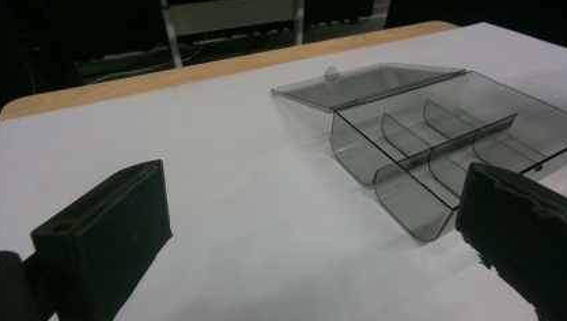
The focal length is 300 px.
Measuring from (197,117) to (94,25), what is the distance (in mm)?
1926

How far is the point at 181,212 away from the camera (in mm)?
223

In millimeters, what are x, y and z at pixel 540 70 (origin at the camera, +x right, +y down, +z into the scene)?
(366, -129, 417)

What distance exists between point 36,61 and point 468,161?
151.3 cm

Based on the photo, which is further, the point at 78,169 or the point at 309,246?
the point at 78,169

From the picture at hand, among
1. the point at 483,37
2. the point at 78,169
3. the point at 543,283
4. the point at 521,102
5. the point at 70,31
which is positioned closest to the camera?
the point at 543,283

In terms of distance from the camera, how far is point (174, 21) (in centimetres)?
152.7

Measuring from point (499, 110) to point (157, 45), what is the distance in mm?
2122

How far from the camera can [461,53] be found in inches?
18.09

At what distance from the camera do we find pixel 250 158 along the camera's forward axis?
0.888 feet

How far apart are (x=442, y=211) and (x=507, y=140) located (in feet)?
0.58

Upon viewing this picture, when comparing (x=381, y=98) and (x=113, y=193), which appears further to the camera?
(x=381, y=98)

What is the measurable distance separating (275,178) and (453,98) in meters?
0.23

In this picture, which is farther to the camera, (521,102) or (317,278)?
(521,102)

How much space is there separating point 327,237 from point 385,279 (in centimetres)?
4.6

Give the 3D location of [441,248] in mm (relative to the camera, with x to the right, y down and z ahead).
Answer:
(109, 61, 203)

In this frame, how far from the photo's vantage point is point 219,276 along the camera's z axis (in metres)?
0.19

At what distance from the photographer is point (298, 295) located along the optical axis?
0.18 metres

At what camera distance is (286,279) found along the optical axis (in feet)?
0.61

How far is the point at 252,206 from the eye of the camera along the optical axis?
0.23 m

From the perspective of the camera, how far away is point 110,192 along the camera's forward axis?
6.8 centimetres

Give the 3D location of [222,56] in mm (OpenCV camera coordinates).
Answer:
(-405, -689, 1955)

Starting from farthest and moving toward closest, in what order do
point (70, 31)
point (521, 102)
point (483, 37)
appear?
point (70, 31), point (483, 37), point (521, 102)
